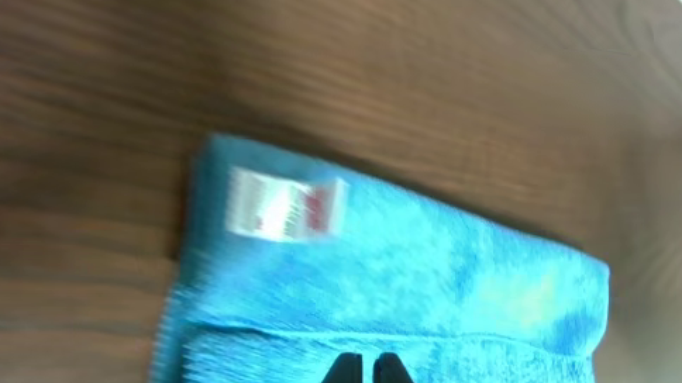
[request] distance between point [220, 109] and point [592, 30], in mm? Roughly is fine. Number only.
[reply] 347
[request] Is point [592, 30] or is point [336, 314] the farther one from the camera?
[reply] point [592, 30]
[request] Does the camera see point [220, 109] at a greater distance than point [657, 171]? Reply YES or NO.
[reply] NO
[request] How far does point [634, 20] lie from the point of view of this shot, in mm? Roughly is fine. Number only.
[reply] 444
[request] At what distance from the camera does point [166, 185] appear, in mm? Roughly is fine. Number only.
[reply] 165
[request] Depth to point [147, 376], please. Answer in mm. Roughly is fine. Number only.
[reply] 156
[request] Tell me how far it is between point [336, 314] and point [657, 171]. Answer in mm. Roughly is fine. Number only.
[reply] 442
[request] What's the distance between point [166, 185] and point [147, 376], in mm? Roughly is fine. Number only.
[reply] 66
